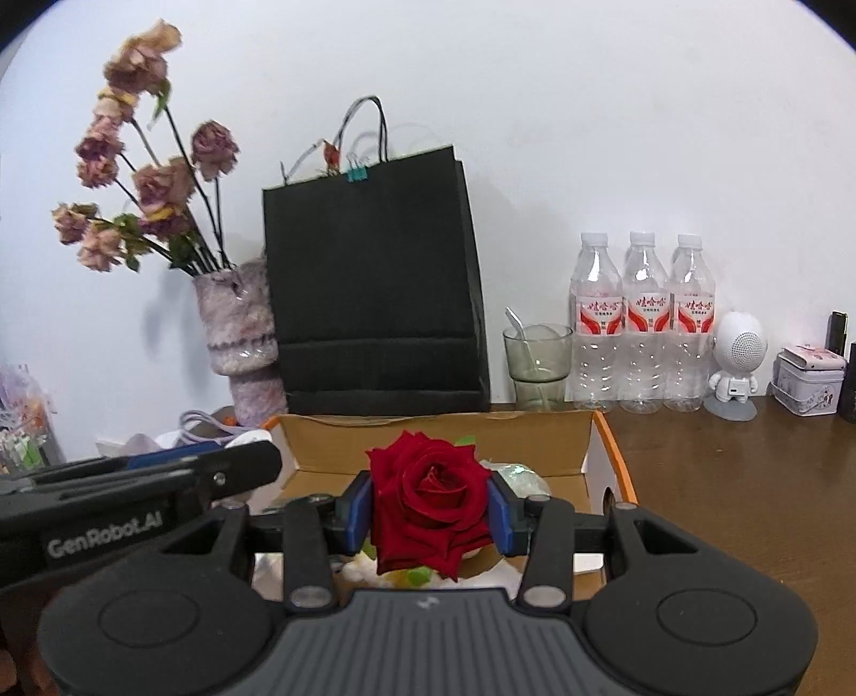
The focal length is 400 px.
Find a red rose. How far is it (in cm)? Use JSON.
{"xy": [429, 484], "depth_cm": 12.5}
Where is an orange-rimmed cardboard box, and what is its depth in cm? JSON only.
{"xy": [572, 448], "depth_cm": 35.2}
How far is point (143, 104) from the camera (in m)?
0.49
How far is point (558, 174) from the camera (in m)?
0.42
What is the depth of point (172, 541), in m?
0.07
